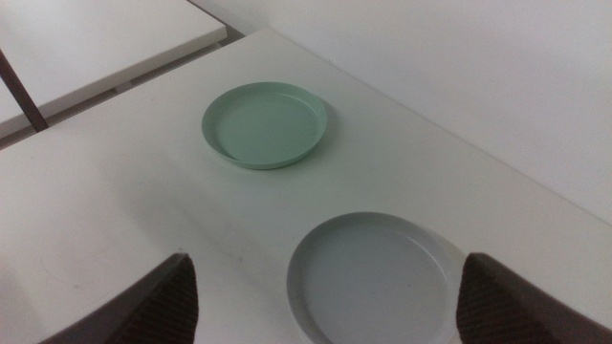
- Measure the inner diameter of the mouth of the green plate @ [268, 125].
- 18 centimeters.
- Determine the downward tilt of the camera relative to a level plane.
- 47 deg.
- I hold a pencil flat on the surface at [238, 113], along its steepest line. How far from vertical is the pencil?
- 90 deg.
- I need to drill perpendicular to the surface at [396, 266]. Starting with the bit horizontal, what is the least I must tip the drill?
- 87 deg.
